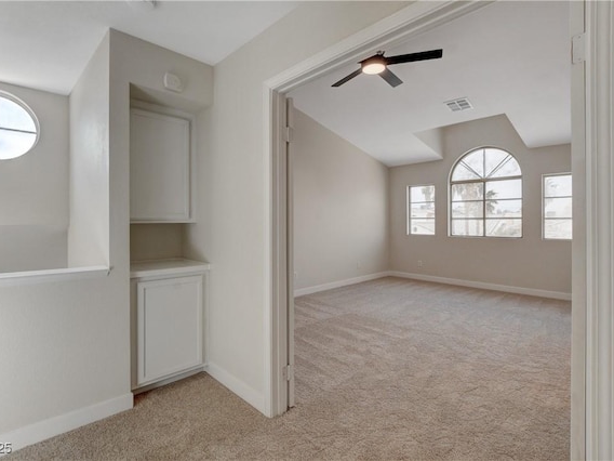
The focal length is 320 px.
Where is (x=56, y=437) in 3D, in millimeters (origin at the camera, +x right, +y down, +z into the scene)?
(-1463, 1208, 1809)

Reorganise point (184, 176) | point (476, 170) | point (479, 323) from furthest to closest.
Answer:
point (476, 170)
point (479, 323)
point (184, 176)

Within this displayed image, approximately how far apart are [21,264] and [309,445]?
3230mm

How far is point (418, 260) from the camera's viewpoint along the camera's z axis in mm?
7016

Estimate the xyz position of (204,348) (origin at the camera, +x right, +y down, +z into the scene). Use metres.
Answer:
(-0.85, 0.98, 2.60)

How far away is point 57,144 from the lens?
3258 mm

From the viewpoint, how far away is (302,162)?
5.48 m

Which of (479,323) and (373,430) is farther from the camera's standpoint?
(479,323)

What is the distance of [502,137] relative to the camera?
5902mm

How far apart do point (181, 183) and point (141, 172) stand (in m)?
0.33

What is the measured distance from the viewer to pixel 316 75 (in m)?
1.85

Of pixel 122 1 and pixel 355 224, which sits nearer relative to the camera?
pixel 122 1

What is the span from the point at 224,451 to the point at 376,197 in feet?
20.0

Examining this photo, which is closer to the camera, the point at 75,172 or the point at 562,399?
the point at 562,399

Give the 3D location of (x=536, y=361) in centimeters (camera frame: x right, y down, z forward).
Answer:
(206, 118, 294)

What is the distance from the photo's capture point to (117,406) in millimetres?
2051

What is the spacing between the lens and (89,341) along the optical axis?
1970mm

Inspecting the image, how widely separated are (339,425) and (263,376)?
1.85 feet

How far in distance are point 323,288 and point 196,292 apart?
11.6 feet

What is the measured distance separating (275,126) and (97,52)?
1.53 meters

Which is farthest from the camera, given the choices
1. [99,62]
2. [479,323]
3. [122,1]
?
[479,323]

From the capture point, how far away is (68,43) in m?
2.26

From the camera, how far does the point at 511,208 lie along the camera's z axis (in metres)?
5.94
